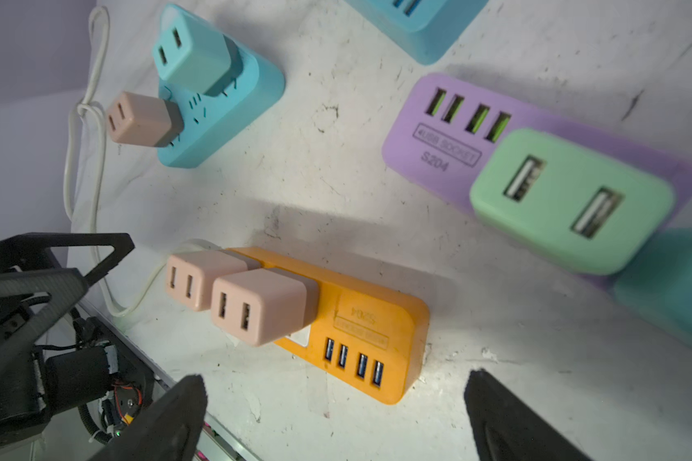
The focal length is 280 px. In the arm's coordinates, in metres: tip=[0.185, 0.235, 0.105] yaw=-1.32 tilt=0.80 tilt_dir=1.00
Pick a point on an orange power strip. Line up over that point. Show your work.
Orange power strip: pixel (368, 330)
Spot straight below the gripper: (394, 342)
Gap right in the picture ≈ -0.014 m
Gap up in the picture ≈ 0.005 m
Picture right, in the arm's axes = (cos(yaw), sin(yaw)) = (cos(-1.32), sin(-1.32)) = (0.248, -0.969)
Picture up, in the arm's axes = (-sin(yaw), cos(yaw)) = (0.969, 0.248)
Move = gap right × picture right + gap up × picture up = -0.014 × (0.248, -0.969) + 0.005 × (0.969, 0.248) = (0.001, 0.015) m
New position = tip + move = (0.185, 0.235) + (0.001, 0.015) = (0.186, 0.250) m
Distance to move = √(0.001² + 0.015²) = 0.015 m
Lined up before moving (within 0.02 m)? 0.015 < 0.02, so yes
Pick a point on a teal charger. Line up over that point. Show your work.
Teal charger: pixel (423, 19)
Spot straight below the gripper: (394, 342)
Gap right in the picture ≈ 0.020 m
Gap up in the picture ≈ 0.155 m
Picture right, in the arm's axes = (cos(yaw), sin(yaw)) = (cos(-1.32), sin(-1.32)) = (0.248, -0.969)
Picture up, in the arm's axes = (-sin(yaw), cos(yaw)) = (0.969, 0.248)
Move = gap right × picture right + gap up × picture up = 0.020 × (0.248, -0.969) + 0.155 × (0.969, 0.248) = (0.155, 0.019) m
New position = tip + move = (0.185, 0.235) + (0.155, 0.019) = (0.340, 0.254) m
Distance to move = √(0.155² + 0.019²) = 0.156 m
Lined up before moving (within 0.02 m)? 0.156 ≥ 0.02, so no
